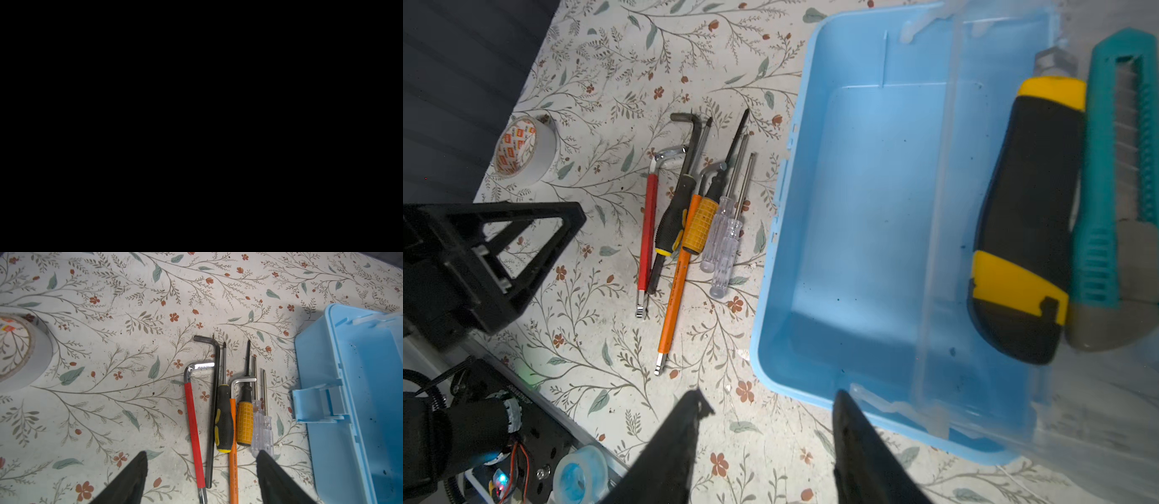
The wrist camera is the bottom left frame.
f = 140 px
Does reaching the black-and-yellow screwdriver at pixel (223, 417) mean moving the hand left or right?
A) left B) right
B) right
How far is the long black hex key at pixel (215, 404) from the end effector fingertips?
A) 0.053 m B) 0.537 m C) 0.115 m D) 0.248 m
C) 0.115 m
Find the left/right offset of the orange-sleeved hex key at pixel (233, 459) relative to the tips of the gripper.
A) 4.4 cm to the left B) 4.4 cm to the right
B) 4.4 cm to the right
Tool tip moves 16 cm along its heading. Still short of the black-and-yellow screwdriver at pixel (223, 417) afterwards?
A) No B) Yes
A) No
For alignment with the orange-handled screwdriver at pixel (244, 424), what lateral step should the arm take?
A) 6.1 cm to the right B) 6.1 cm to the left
A) 6.1 cm to the right
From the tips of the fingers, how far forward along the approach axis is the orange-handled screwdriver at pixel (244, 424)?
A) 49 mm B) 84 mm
B) 84 mm
